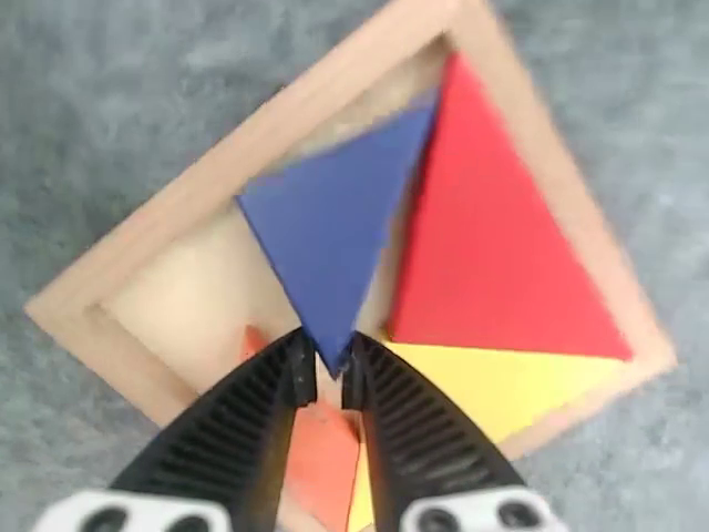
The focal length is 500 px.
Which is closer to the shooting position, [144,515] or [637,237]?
[144,515]

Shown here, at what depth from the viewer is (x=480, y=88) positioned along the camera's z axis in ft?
0.362

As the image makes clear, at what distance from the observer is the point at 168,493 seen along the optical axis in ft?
0.252

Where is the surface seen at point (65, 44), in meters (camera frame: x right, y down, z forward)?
(-0.062, -0.046, 0.103)

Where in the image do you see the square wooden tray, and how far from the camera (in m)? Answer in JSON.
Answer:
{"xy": [145, 238], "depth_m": 0.119}

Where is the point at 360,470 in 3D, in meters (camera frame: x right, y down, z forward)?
(-0.001, 0.060, 0.148)

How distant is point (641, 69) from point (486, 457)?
3.82 inches

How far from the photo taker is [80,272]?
0.121m

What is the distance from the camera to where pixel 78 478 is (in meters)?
0.144

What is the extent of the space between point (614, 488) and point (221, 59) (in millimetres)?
178

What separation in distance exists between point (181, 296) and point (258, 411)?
0.147 feet

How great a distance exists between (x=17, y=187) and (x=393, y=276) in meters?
0.091

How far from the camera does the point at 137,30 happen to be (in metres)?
0.104

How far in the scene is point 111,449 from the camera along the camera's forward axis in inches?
5.57

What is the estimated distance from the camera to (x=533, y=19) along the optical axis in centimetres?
11.2

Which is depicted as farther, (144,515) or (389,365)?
(389,365)

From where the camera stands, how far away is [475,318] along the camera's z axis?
133 millimetres
